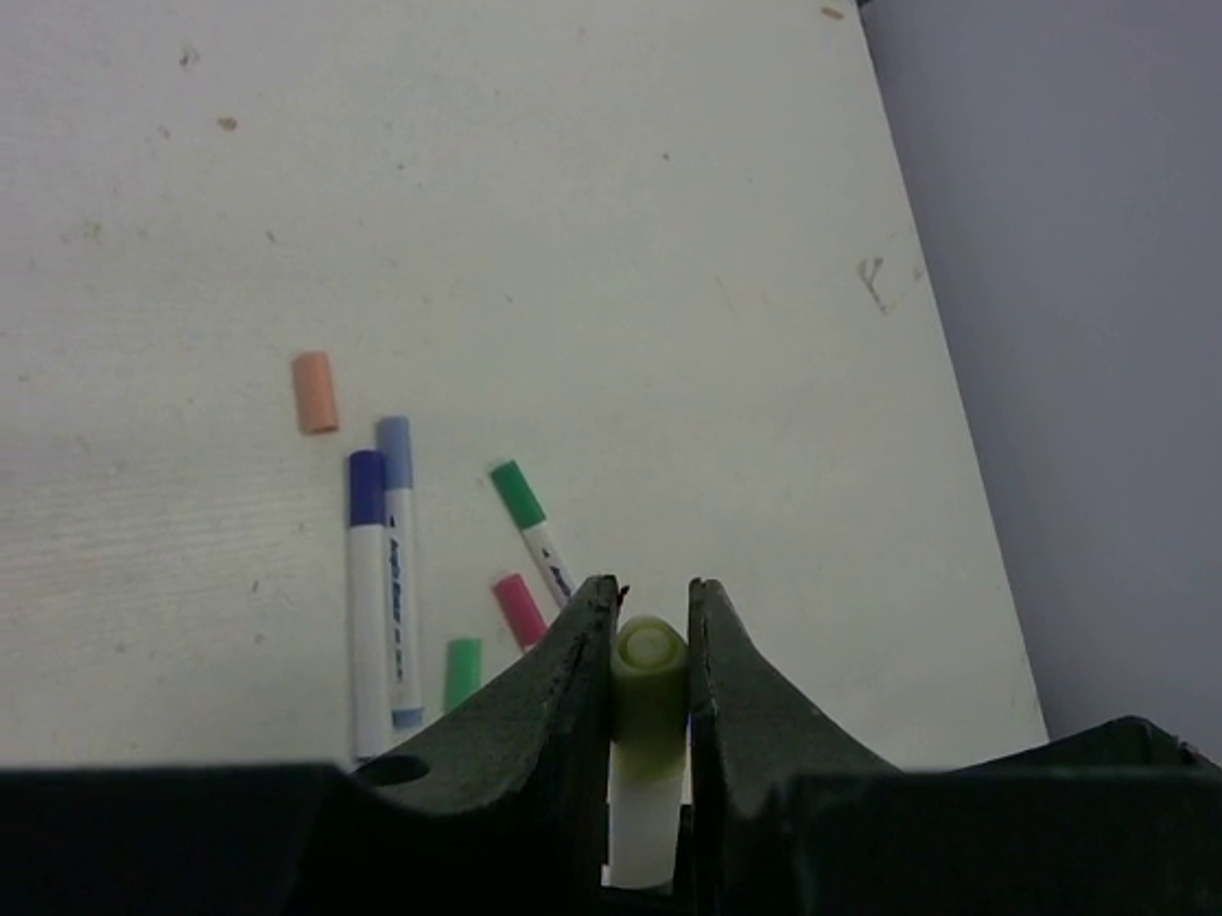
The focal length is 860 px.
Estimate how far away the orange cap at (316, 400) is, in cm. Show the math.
True size ≈ 3.2 cm
Edge pixels: (310, 352), (320, 432)
Apparent size = √((320 - 310)² + (432 - 352)²) = 81 px
Distance from the camera = focal length × true size / apparent size = 860 × 3.2 / 81 = 34.0 cm
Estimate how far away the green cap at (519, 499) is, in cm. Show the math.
True size ≈ 3.1 cm
Edge pixels: (501, 464), (533, 526)
Apparent size = √((533 - 501)² + (526 - 464)²) = 70 px
Distance from the camera = focal length × true size / apparent size = 860 × 3.1 / 70 = 38.1 cm
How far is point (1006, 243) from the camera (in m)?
0.72
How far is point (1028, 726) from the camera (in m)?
0.67
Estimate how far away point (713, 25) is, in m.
0.58
